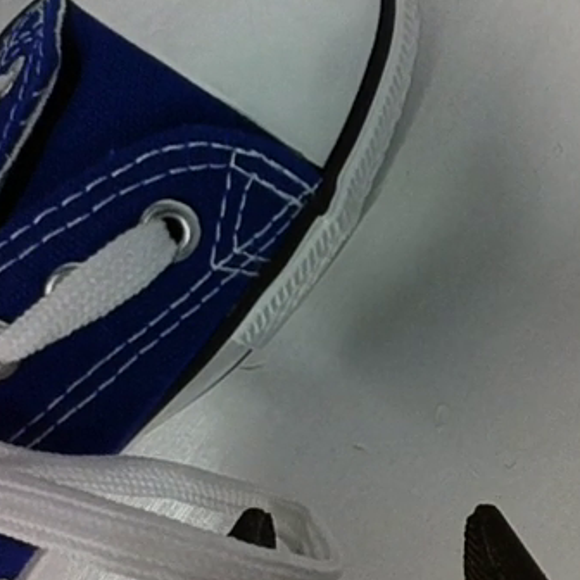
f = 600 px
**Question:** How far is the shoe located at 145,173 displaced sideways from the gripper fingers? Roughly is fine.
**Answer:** Probably 0.04 meters to the left.

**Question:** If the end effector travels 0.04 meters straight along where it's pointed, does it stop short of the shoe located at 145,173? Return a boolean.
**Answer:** False

